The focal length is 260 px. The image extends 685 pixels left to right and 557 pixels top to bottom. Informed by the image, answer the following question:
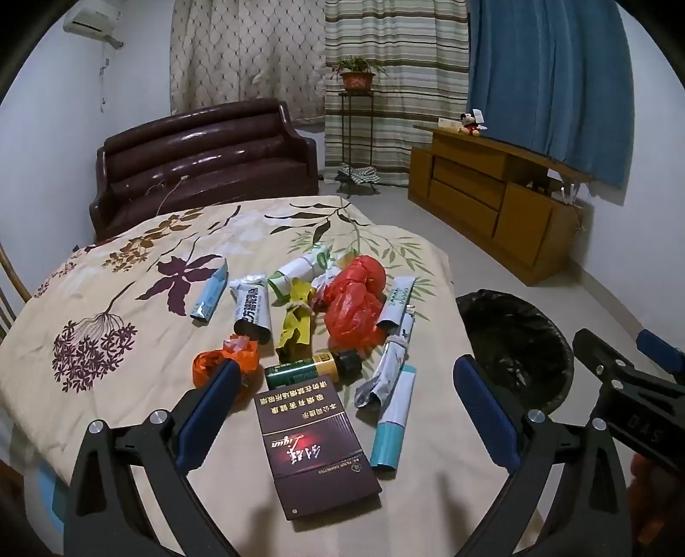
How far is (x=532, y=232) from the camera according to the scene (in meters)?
1.110

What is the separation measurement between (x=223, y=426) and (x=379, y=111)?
102.22 inches

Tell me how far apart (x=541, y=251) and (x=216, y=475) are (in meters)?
1.509

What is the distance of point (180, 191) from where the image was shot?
157.2cm

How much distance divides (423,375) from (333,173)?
2.607m

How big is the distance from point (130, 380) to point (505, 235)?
1635mm

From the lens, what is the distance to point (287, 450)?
12.9 centimetres

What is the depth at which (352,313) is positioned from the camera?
0.202 m

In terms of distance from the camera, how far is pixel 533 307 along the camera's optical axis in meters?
0.387

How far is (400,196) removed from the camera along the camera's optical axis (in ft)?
7.474

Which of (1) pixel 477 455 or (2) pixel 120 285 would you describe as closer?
(1) pixel 477 455

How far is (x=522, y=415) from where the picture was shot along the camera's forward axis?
0.063 metres

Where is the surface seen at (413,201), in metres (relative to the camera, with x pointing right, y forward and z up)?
(0.577, 2.118, 0.742)

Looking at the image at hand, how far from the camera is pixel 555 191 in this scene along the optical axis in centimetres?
104.5

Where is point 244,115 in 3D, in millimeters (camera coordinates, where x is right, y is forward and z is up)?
(-961, 1959, 1629)

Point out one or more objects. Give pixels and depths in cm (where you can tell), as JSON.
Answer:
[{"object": "floral tablecloth", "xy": [107, 274]}, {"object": "maroon cigarette pack", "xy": [316, 454], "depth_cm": 12.8}]

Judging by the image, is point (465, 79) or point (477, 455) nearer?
point (477, 455)

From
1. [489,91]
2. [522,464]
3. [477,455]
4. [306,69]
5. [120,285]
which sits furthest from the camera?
[306,69]
